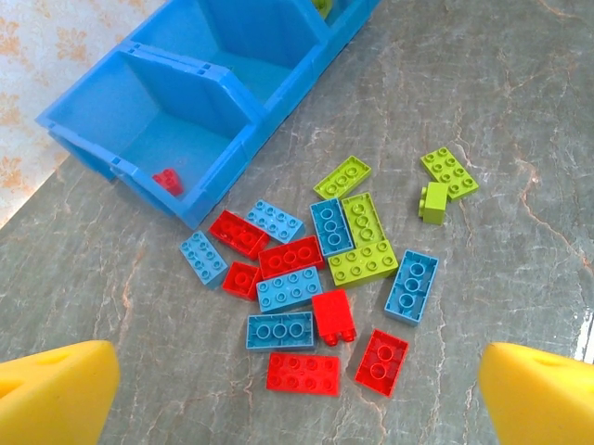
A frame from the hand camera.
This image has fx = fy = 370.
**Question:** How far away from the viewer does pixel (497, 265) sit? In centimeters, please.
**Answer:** 34.7 centimeters

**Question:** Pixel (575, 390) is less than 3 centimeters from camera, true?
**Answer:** no

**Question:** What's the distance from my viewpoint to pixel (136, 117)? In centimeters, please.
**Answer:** 55.6 centimeters

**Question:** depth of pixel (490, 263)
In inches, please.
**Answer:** 13.7 inches

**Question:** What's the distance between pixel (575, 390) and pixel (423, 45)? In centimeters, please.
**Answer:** 55.3 centimeters

